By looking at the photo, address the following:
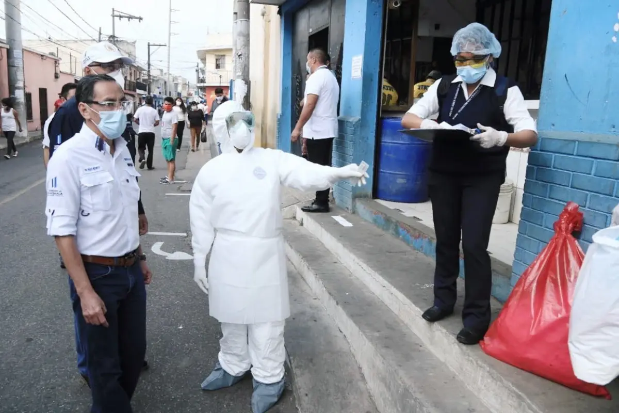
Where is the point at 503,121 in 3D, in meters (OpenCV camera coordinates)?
(1.01, -0.44, 2.47)

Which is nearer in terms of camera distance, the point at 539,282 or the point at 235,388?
the point at 539,282

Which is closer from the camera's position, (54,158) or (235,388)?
(54,158)

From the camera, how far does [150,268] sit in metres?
4.75

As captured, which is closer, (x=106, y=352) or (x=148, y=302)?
(x=106, y=352)

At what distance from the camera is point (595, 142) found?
7.63 ft

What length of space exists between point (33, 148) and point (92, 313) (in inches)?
647

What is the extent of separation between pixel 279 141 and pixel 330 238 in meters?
5.95

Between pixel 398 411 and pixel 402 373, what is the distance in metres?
0.18

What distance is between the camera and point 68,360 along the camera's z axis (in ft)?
10.0

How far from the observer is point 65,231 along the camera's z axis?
76.4 inches

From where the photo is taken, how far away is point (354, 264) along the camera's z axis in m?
3.96

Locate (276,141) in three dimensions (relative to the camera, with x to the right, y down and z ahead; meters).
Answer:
(-0.73, -1.44, 10.52)

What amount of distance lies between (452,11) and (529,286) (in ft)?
17.7

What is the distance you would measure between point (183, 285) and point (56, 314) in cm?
106

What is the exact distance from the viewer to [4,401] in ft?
8.60

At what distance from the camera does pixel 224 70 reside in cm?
5334

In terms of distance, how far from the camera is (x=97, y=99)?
213 cm

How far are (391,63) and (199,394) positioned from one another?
16.0 ft

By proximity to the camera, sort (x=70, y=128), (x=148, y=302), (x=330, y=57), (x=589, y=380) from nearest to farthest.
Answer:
(x=589, y=380)
(x=70, y=128)
(x=148, y=302)
(x=330, y=57)

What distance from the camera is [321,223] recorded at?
503cm

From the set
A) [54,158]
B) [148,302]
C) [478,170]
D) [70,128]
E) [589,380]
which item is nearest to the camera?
[589,380]

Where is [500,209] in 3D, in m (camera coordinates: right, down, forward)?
(1.90, 0.03, 4.74)
